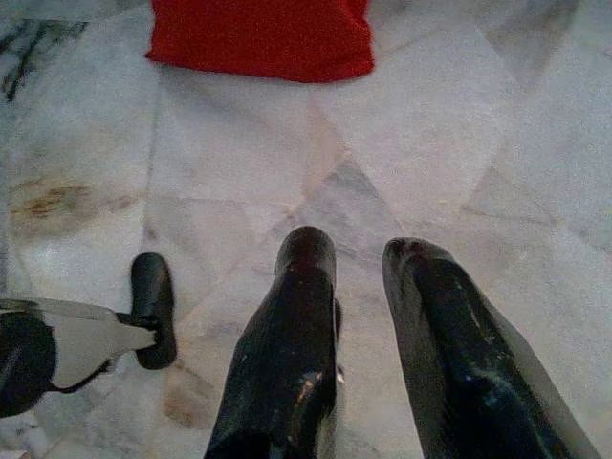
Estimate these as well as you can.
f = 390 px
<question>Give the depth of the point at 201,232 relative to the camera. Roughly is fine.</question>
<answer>Approximately 660 millimeters</answer>
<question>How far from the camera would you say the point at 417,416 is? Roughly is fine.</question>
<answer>Approximately 78 millimeters</answer>
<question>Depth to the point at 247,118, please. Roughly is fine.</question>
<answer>Approximately 660 millimeters</answer>
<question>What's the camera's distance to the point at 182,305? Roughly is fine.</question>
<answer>Approximately 662 millimeters</answer>
